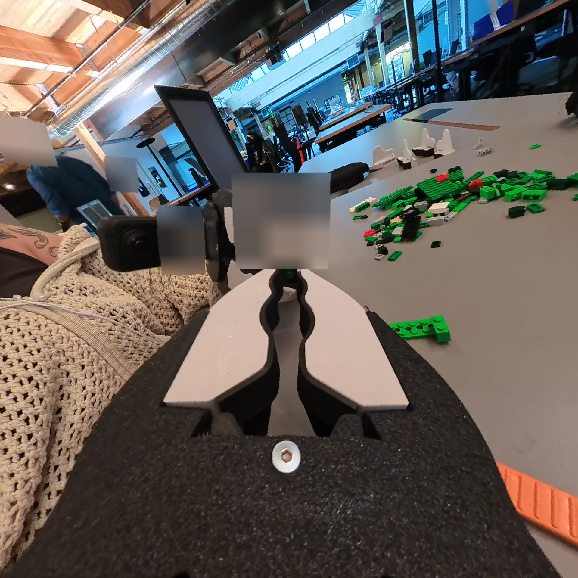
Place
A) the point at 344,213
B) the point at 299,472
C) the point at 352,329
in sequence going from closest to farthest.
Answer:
1. the point at 299,472
2. the point at 352,329
3. the point at 344,213

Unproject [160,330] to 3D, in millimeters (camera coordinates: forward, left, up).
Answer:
(342, 181, -58)

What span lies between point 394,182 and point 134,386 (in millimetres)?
528

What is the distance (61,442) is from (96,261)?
0.210 m

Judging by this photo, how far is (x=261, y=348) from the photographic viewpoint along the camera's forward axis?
0.079m

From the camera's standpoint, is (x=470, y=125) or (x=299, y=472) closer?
(x=299, y=472)

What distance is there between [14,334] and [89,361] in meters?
0.057

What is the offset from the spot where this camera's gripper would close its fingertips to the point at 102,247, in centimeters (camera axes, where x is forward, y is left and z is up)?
(4.4, 14.4, 2.2)

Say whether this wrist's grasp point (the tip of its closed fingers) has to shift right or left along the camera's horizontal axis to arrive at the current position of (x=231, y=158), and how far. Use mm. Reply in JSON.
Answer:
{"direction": "left", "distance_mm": 191}

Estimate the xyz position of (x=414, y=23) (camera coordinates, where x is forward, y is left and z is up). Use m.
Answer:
(4.843, -2.498, 5.300)

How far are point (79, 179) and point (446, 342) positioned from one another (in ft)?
6.254

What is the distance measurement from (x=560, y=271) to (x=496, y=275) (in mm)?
36

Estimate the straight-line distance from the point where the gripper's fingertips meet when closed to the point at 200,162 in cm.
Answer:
66.9

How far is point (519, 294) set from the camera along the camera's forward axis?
0.175 meters

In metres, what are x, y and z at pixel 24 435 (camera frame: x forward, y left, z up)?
(0.173, 0.189, -0.105)

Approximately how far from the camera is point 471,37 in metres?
4.674

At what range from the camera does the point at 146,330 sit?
0.293 m

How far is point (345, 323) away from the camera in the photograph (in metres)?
0.089

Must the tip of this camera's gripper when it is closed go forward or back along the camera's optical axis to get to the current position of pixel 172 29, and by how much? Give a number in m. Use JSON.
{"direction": "forward", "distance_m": 3.505}

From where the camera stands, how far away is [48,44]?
3.491 meters

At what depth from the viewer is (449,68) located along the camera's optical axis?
134.50 inches

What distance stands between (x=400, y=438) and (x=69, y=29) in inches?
245.14

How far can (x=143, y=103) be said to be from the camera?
4.651 metres

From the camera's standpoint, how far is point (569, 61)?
2.889 metres

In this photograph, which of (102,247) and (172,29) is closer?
(102,247)

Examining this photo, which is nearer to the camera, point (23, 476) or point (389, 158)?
point (23, 476)

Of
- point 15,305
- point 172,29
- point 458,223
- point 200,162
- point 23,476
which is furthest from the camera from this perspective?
point 172,29
